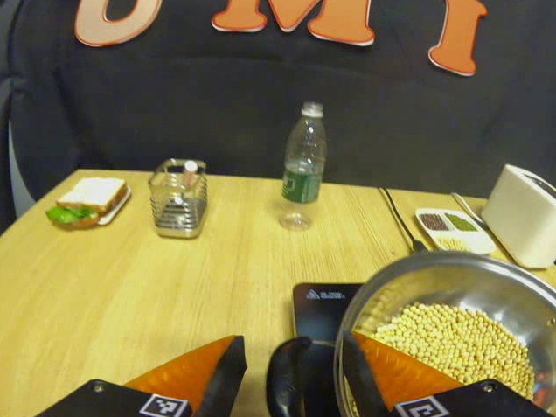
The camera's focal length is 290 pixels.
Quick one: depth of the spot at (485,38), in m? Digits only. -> 0.441
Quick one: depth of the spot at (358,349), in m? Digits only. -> 0.120
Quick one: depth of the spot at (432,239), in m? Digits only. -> 0.438
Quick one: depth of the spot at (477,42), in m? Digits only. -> 0.458
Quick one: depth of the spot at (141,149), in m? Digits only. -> 0.709
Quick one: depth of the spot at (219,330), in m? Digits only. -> 0.291
